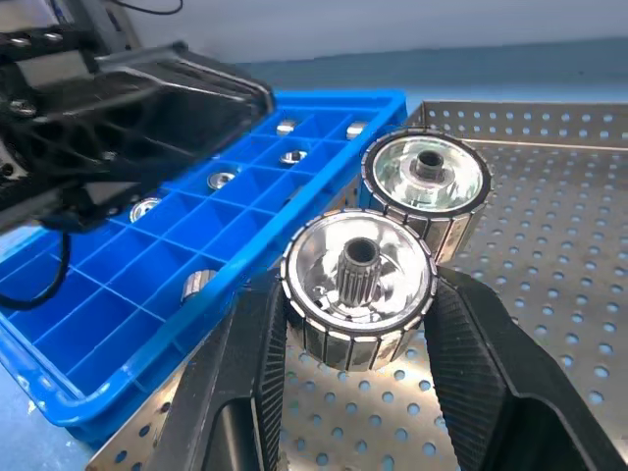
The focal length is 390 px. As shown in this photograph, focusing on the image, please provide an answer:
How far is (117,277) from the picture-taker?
0.938ft

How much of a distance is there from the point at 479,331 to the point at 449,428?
0.024 m

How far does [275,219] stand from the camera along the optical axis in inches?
10.47

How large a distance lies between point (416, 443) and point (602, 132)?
30.8 cm

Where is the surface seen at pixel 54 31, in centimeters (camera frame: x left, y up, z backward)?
(7.6, 6.2, -11.6)

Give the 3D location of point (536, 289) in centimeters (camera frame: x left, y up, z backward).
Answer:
(-14.7, -3.5, -24.5)

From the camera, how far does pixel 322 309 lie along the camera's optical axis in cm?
8.3

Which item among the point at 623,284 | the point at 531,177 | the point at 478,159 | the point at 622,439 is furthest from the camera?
the point at 531,177

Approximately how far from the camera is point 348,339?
0.078 m

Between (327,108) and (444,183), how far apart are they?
336mm

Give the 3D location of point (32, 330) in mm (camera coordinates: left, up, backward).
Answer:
(202, -70, -283)

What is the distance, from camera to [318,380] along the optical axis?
9.35 inches

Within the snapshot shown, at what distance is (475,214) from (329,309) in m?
0.048

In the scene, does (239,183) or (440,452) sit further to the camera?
(239,183)

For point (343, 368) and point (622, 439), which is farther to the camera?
point (622, 439)

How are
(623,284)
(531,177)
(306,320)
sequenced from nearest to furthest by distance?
(306,320) → (623,284) → (531,177)

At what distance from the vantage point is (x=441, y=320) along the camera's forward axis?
0.084 m

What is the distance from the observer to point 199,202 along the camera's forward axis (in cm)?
35.6

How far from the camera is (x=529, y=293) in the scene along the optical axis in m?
0.245

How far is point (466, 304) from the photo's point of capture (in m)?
0.074

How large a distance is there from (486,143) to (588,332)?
221 mm

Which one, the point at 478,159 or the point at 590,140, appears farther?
the point at 590,140

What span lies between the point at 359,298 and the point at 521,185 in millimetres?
297
